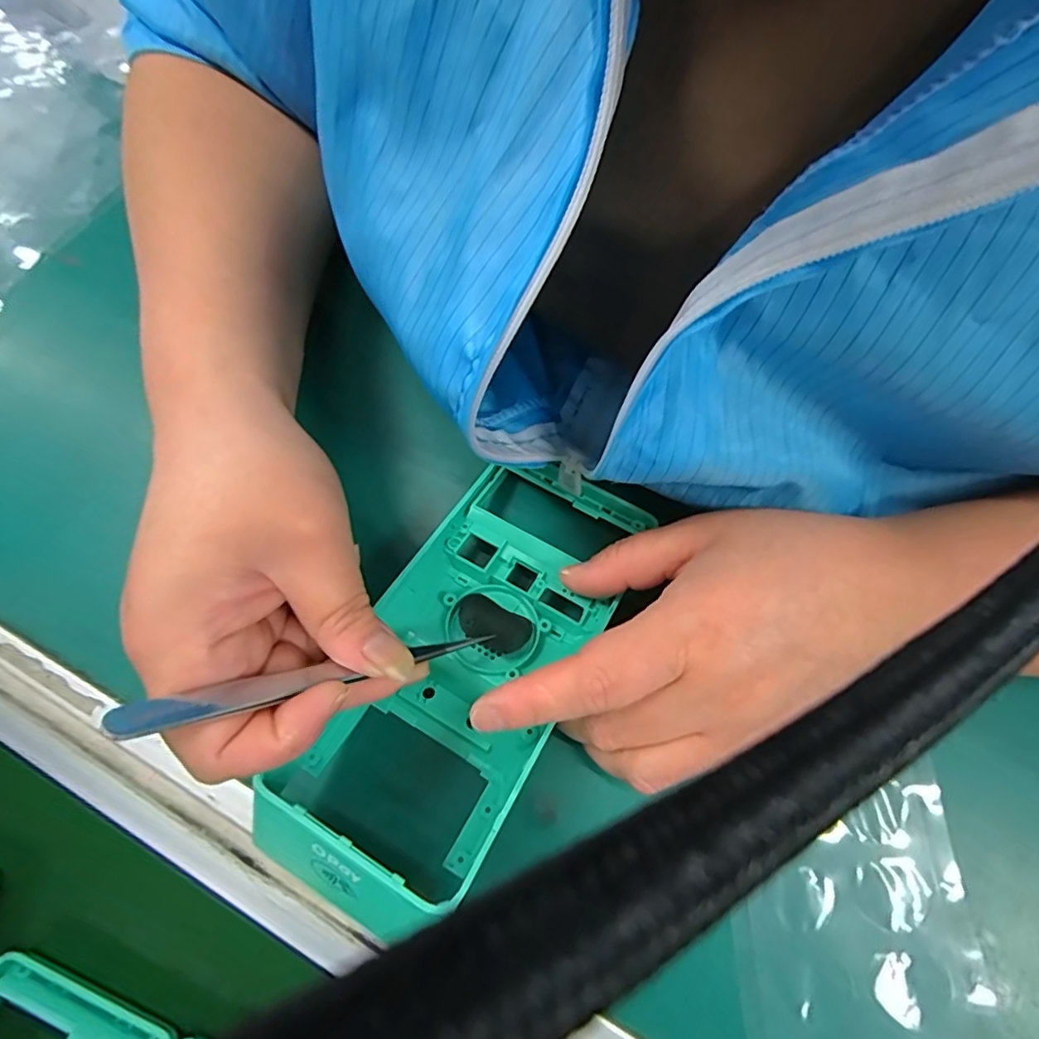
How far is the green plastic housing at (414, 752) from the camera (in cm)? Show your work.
Edges: (603, 489), (320, 893)
True size ≈ 19.8 cm
Size in pixels = sqrt((603 - 320)^2 + (893 - 489)^2) = 493 px
Focal length ≈ 590 px
Distance from the camera = focal length * true size / size in pixels = 590 * 19.8 / 493 = 23.7 cm
